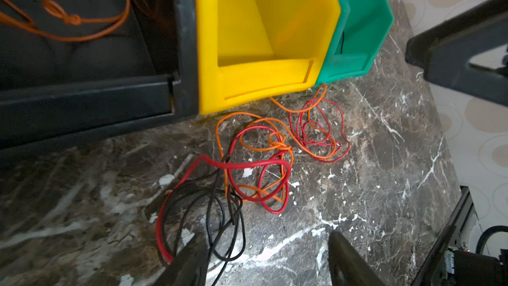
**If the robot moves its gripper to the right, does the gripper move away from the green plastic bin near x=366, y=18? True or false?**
False

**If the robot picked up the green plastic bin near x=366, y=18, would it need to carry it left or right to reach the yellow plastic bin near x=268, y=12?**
Left

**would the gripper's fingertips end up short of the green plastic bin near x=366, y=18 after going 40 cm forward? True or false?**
False

